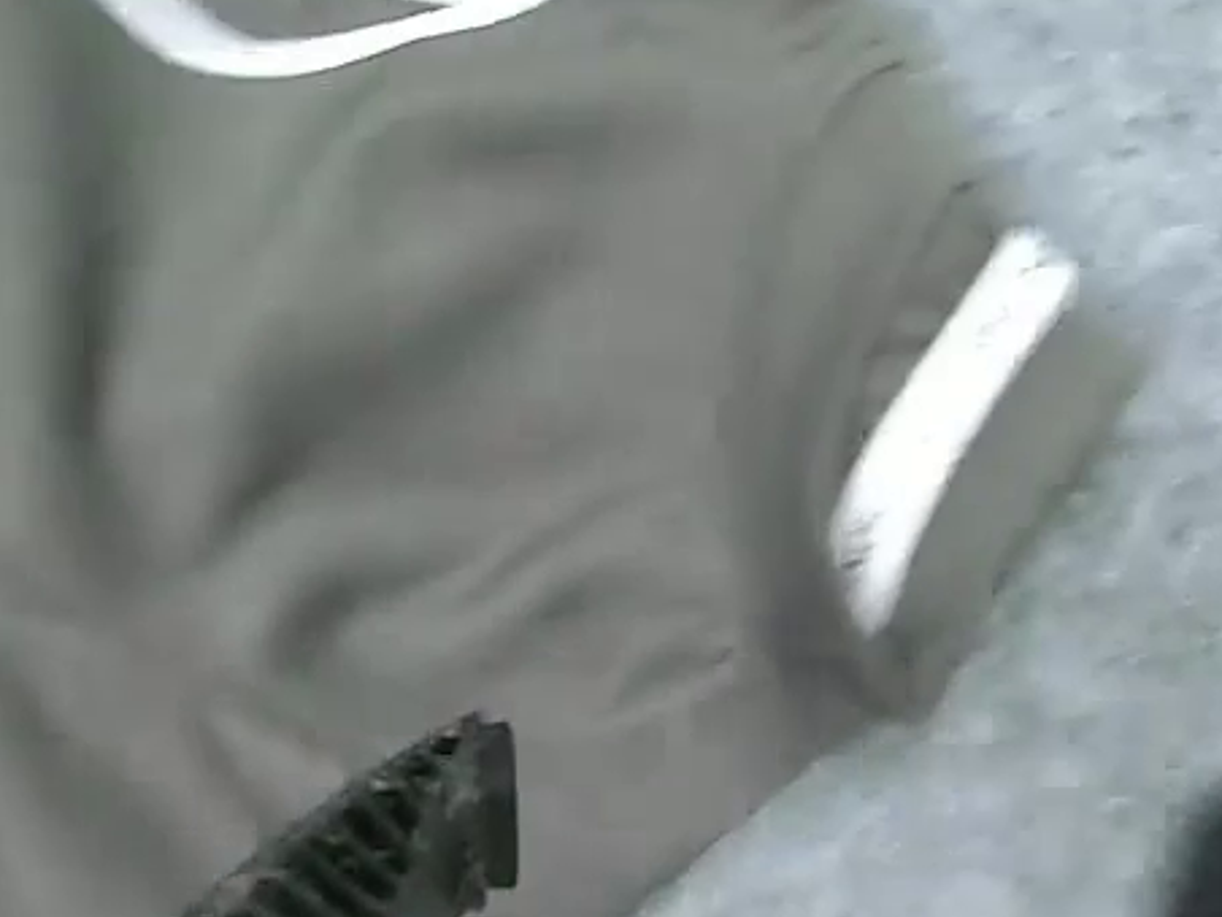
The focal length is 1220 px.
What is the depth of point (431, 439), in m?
0.198
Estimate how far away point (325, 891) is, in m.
0.106
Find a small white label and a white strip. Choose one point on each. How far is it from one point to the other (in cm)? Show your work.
Small white label: at (1025, 288), depth: about 19.6 cm
White strip: at (155, 6), depth: about 18.3 cm
Offset across the image: about 13.9 cm
Depth offset = 19.6 - 18.3 = 1.3 cm
Straight-line distance = sqrt(offset across the image^2 + depth offset^2) = sqrt(13.9^2 + 1.3^2) = 14.0 cm
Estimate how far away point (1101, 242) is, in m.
0.196
